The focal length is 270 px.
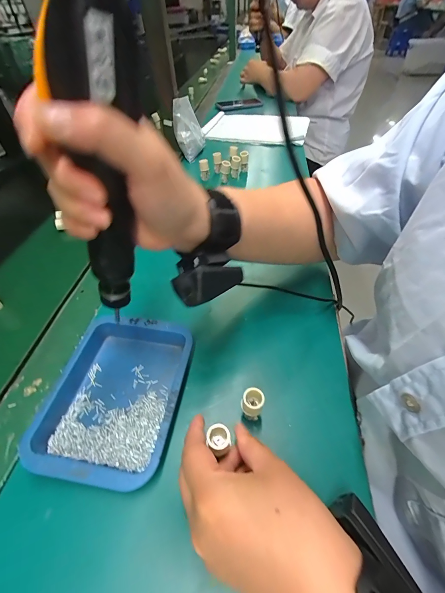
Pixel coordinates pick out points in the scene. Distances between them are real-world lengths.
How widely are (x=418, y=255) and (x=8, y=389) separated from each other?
395 mm

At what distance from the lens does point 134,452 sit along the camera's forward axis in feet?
0.786

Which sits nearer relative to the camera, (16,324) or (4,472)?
(4,472)

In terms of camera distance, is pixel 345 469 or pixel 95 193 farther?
pixel 345 469

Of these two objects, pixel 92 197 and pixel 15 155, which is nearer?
pixel 92 197

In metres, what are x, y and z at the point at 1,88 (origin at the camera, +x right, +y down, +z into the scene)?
(-1.519, -1.429, 1.882)

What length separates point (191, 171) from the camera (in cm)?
61.7

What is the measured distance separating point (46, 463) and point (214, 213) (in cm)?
24.2

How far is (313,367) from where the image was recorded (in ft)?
1.049

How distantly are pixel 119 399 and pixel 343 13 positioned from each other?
1273mm

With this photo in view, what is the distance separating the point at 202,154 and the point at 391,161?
1.903 feet

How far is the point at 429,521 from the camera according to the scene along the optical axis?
18.5 centimetres

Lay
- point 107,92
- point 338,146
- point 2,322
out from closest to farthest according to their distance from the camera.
point 107,92 < point 2,322 < point 338,146

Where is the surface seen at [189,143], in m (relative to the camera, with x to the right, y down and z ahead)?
(-0.079, -0.363, 0.649)

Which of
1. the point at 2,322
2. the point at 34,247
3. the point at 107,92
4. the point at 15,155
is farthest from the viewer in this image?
the point at 15,155

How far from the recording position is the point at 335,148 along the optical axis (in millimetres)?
1194

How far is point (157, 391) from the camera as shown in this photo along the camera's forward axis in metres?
0.282

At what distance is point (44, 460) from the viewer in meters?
0.224

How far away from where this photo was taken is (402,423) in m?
0.180

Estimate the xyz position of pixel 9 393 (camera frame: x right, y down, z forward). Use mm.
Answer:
(-220, 101, 283)

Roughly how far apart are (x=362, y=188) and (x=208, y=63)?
193.2cm

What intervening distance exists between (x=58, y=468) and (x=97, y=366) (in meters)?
0.102

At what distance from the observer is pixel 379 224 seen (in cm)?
25.4
